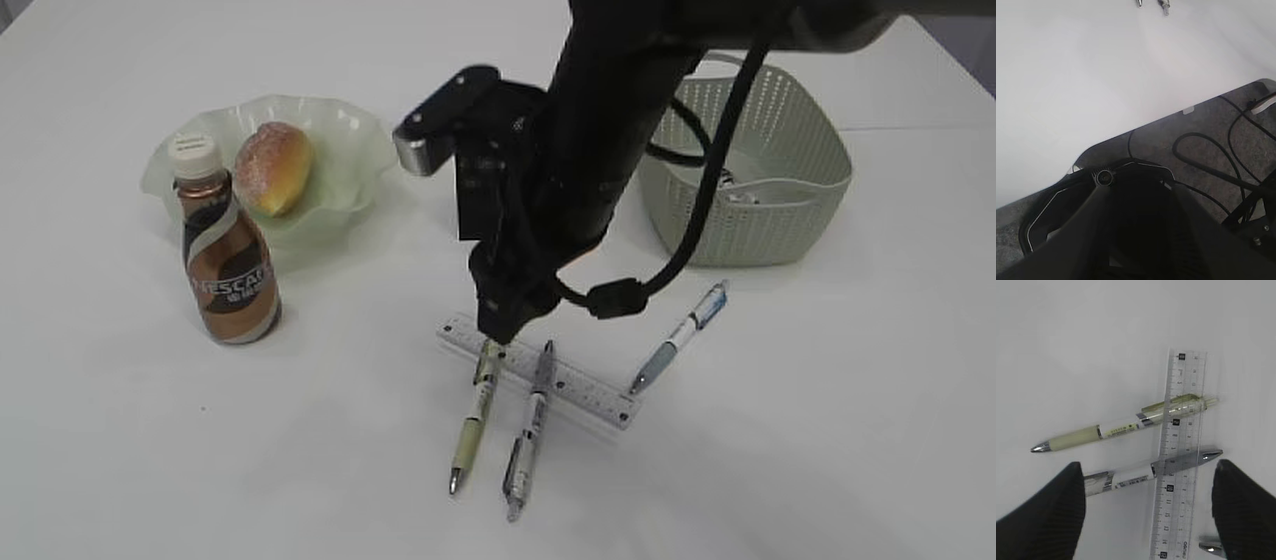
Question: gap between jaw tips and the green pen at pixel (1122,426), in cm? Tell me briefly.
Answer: 10.2cm, roughly.

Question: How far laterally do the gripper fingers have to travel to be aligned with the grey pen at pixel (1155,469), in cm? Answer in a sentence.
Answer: My estimate is 0.7cm to the right.

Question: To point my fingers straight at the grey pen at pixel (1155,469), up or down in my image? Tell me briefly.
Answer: Down, in the camera frame.

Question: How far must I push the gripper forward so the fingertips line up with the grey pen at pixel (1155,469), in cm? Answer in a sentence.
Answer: That'd be 8.2cm.

